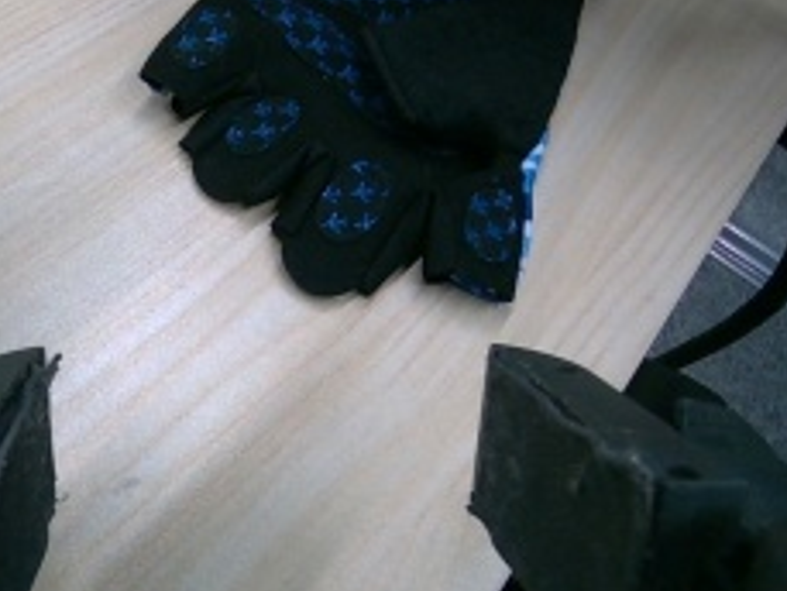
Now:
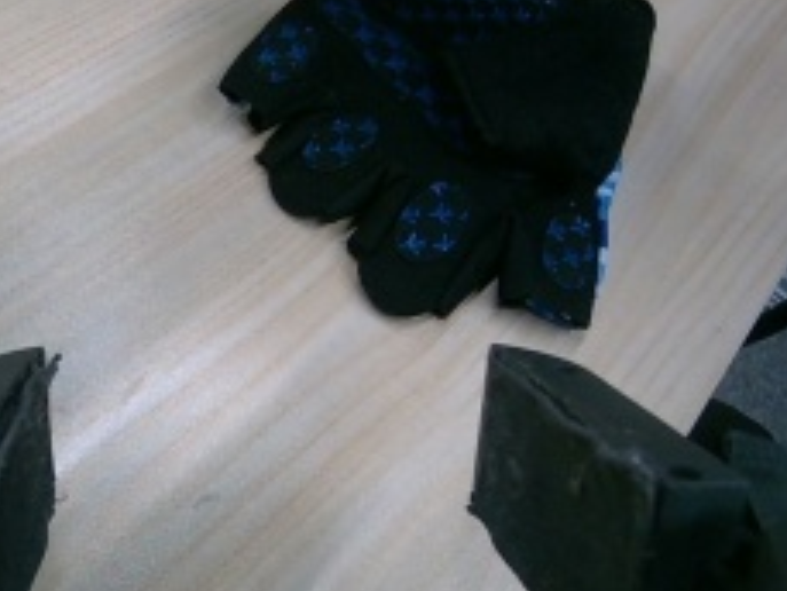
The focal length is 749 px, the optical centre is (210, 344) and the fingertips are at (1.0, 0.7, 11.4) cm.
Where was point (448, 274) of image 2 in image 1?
[372, 252]
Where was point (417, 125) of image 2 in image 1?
[340, 105]
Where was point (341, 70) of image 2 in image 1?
[263, 53]
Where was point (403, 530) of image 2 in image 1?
[325, 508]
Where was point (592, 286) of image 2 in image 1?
[517, 259]
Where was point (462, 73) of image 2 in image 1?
[381, 52]
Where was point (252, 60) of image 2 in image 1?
[172, 46]
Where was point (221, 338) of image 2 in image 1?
[144, 324]
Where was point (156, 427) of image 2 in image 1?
[78, 414]
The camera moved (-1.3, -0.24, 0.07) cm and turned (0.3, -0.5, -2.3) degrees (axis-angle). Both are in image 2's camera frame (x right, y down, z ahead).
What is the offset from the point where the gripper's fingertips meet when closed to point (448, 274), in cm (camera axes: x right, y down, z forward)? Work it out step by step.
Match in image 1: (372, 252)
Lens distortion: small
Corrected for the turn = (372, 252) rotated by (-0.3, 0.5, 2.3) degrees = (382, 263)
Disparity in x = 382 - 448 = -66 px
Pixels from centre = 382 - 210 = 172 px
Depth = (focal length * move right - pixels from centre * move ahead) / disparity = (749 * (-1.3) - 172 * 0.07) / (-66) = (-973.7 - 12.04) / (-66) = -985.74 / (-66) = 14.9 cm
Right of the camera = (x - centre x) * depth / focal length = (448 - 210) * 14.9 / 749 = 4.7 cm
Down from the camera = (y - centre y) * depth / focal length = (274 - 344) * 14.9 / 749 = -1.4 cm
From the fingertips = (right, down, depth) - fingertips = (4.7, -1.4, 14.9) - (1.0, 0.7, 11.4) = (3.7, -2.1, 3.5) cm
If I closed now, would that point be between the fingertips? no
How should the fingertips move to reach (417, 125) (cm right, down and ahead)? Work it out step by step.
Match in image 1: (340, 105)
Lens distortion: small
Corrected for the turn = (340, 105) rotated by (-0.3, 0.5, 2.3) degrees = (356, 114)
Disparity in x = 356 - 417 = -61 px
Pixels from centre = 356 - 210 = 146 px
Depth = (focal length * move right - pixels from centre * move ahead) / disparity = (749 * (-1.3) - 146 * 0.07) / (-61) = (-973.7 - 10.22) / (-61) = -983.92 / (-61) = 16.1 cm
Right of the camera = (x - centre x) * depth / focal length = (417 - 210) * 16.1 / 749 = 4.4 cm
Down from the camera = (y - centre y) * depth / focal length = (125 - 344) * 16.1 / 749 = -4.7 cm
From the fingertips = (right, down, depth) - fingertips = (4.4, -4.7, 16.1) - (1.0, 0.7, 11.4) = (3.4, -5.4, 4.7) cm
If I closed now, would that point be between the fingertips? no
